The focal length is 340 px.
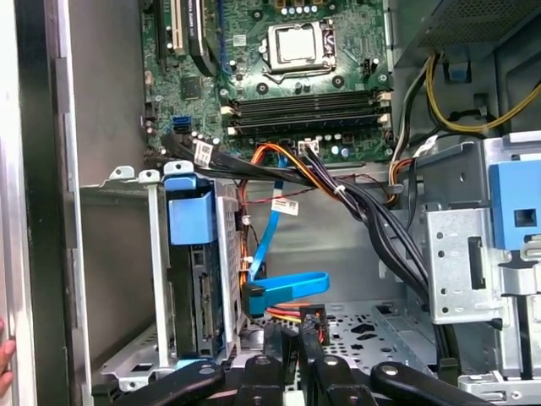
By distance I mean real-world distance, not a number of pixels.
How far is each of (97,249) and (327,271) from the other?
0.700ft

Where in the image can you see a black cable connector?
(308, 310)

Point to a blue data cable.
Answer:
(282, 282)

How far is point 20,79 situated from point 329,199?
26.5cm

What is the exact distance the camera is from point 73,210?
187mm

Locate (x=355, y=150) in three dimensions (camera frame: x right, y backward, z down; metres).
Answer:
(0.084, -0.327, -0.056)

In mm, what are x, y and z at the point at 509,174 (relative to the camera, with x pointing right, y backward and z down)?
(123, -170, -17)

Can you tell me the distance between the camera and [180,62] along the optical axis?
1.104 feet

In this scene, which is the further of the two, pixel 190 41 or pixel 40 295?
pixel 190 41

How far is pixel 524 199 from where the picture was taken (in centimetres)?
16.9

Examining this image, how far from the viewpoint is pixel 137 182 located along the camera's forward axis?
8.03 inches

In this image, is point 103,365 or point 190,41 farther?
point 190,41

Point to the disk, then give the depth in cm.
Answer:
(193, 254), 19.7 cm

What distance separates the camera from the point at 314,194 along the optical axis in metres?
0.347

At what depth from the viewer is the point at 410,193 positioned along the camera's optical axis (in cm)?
25.8

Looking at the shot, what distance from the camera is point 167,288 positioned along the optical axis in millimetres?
198

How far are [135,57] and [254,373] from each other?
1.072 ft

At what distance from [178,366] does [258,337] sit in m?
0.088

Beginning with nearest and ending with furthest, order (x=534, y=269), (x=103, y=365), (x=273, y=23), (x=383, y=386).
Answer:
1. (x=383, y=386)
2. (x=534, y=269)
3. (x=103, y=365)
4. (x=273, y=23)

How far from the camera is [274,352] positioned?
0.121 meters
